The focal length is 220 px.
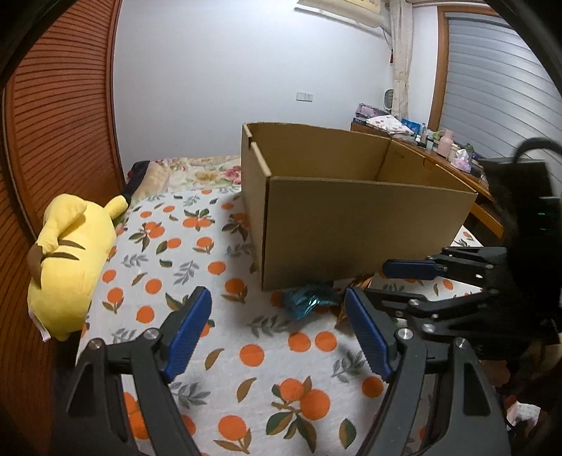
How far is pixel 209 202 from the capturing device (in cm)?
34.6

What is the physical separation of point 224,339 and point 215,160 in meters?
1.285

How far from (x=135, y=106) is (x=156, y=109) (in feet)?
0.757

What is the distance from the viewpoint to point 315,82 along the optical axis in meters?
1.738

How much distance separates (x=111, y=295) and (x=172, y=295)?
0.255 feet

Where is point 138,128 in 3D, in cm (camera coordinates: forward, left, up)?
(154.5, 132.9, 98.7)

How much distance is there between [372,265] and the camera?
0.233 m

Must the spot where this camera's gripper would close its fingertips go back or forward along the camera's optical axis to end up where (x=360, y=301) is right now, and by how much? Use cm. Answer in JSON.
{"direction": "back", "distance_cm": 3.1}

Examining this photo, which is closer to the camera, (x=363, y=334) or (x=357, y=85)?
(x=363, y=334)

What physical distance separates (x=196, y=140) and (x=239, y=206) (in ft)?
6.076

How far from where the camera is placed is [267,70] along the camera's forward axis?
157.3cm

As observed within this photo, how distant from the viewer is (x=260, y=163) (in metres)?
0.164

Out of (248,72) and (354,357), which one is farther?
(248,72)

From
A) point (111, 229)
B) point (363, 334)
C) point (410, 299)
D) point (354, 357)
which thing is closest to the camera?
point (363, 334)

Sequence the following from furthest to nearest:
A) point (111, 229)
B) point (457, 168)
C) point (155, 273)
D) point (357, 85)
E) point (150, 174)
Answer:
point (357, 85) > point (457, 168) > point (150, 174) > point (111, 229) > point (155, 273)

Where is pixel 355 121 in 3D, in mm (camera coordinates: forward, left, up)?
(2025, -823, 1222)

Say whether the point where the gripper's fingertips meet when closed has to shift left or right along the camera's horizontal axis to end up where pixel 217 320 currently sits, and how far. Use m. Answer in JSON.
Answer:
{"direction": "left", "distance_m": 0.057}

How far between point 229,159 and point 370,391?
1.380m

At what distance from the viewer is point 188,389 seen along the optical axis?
125 millimetres

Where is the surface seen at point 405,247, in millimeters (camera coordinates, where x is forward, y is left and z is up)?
(228, -150, -17)

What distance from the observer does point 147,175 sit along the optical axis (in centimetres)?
81.7

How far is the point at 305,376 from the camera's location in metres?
0.148

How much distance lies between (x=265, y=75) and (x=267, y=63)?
0.442 ft

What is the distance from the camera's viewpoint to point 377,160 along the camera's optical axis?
0.408m

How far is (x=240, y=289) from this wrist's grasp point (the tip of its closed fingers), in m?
0.097

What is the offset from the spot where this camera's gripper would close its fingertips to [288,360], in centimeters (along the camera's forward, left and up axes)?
(2.8, -0.7, -7.2)

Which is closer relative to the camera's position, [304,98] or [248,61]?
[248,61]
